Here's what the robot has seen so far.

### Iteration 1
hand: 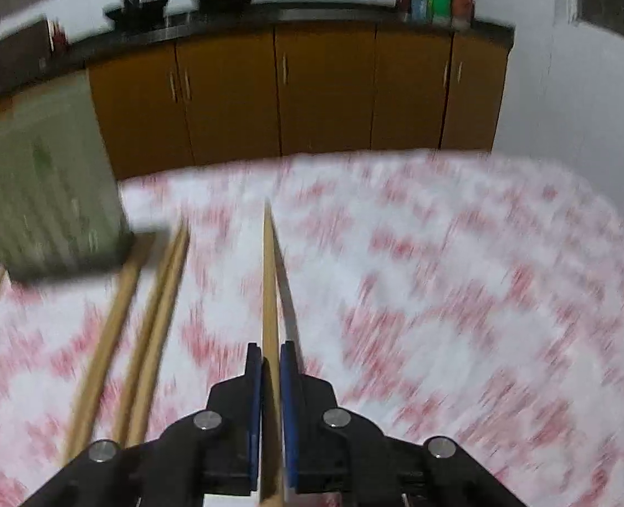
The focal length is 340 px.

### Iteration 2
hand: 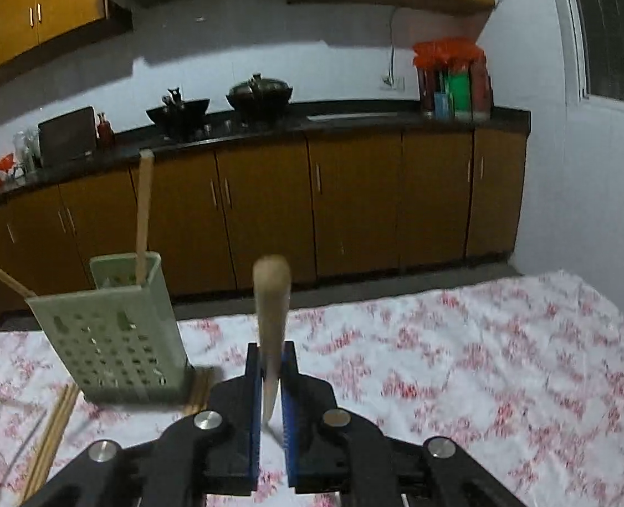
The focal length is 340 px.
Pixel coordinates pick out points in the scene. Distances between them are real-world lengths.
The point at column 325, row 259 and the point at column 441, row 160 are 0.722 metres apart.
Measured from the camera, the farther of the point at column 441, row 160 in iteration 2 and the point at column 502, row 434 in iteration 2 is the point at column 441, row 160 in iteration 2.
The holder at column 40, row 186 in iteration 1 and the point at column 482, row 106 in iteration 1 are 1.823 metres apart.
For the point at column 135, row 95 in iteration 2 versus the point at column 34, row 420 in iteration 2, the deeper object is the point at column 135, row 95 in iteration 2.
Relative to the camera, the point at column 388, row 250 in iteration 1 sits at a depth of 0.268 metres.
